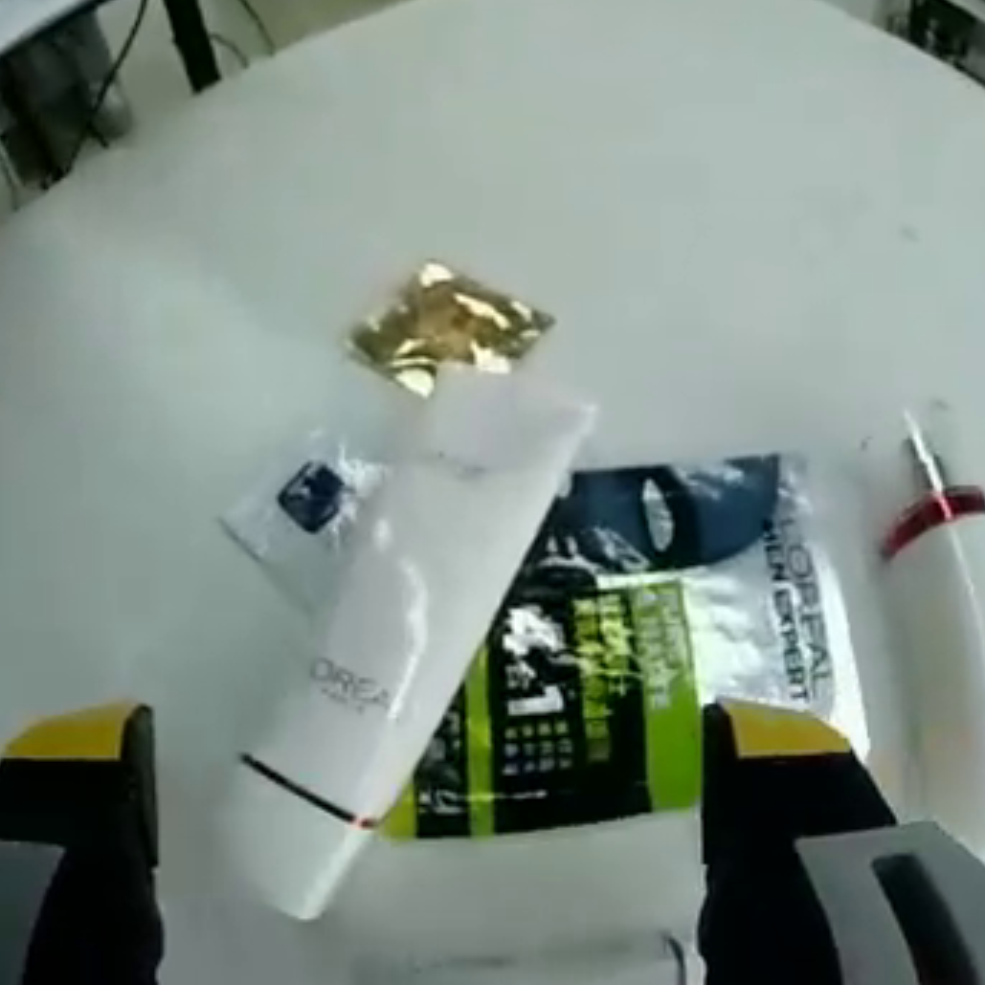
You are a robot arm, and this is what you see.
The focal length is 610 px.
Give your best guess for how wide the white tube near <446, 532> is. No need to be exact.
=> 4 centimetres
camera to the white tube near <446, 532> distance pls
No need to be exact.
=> 18 centimetres
